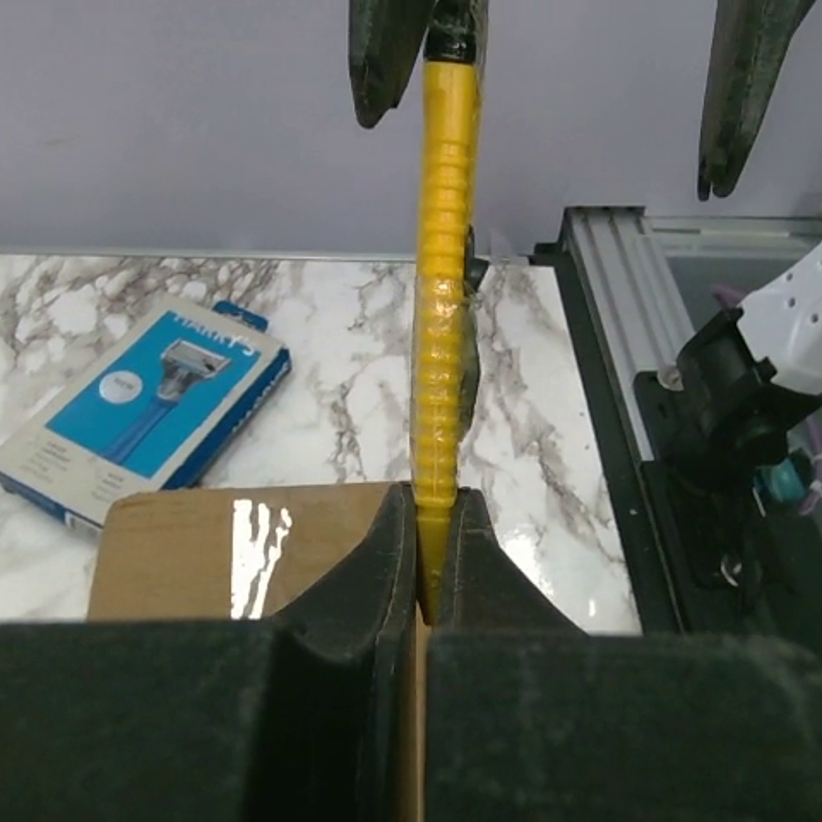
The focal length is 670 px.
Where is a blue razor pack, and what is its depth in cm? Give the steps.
Pixel: (142, 423)
Opposite edges: (46, 511), (257, 316)
Apparent span = sqrt((257 - 46)^2 + (511 - 316)^2) = 287 px
Physical span: about 21.6 cm
Distance from the camera = focal length * physical span / apparent span = 670 * 21.6 / 287 = 50.4 cm
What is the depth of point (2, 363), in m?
0.53
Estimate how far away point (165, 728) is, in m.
0.03
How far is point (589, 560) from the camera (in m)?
0.49
